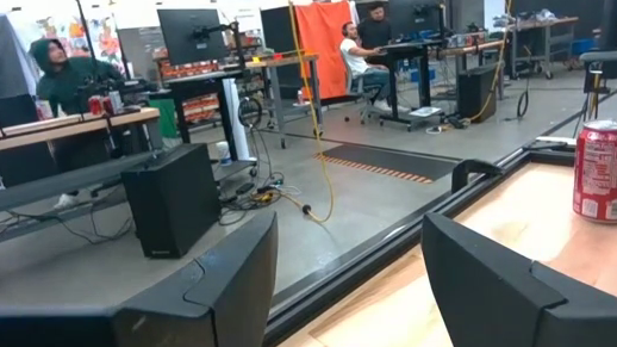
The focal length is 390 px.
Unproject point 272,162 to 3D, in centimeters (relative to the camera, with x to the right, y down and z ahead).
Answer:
(-37.5, -11.4, 402.5)

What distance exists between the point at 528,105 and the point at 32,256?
17.287 ft

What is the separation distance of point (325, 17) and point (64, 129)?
3.724m

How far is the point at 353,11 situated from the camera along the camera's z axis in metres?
5.125

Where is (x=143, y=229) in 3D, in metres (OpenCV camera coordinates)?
(-0.994, 0.336, 2.350)

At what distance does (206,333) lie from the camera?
0.180 ft

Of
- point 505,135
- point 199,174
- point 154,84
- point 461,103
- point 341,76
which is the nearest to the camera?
point 199,174

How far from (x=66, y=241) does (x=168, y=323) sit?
3.317 m

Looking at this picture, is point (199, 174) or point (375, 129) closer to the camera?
point (199, 174)

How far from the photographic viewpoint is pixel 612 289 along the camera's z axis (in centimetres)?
36.3

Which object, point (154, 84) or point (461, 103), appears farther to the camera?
point (461, 103)

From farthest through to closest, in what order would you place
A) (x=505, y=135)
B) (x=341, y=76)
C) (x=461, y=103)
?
(x=341, y=76) > (x=461, y=103) > (x=505, y=135)

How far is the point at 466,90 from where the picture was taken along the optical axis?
14.156 feet

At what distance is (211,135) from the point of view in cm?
430.2

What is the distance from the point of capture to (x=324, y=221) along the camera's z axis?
2.655m

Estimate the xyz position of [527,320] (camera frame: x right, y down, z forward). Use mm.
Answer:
(35, 24, 62)

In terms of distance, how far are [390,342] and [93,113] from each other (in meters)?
2.613

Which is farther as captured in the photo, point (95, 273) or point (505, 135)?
point (505, 135)

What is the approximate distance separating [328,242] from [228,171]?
141.0 centimetres

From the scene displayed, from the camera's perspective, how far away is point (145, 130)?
2.666 m

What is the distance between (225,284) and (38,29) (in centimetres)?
434.5

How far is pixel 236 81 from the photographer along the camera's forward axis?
11.532 ft

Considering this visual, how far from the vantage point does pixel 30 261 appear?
2.598m
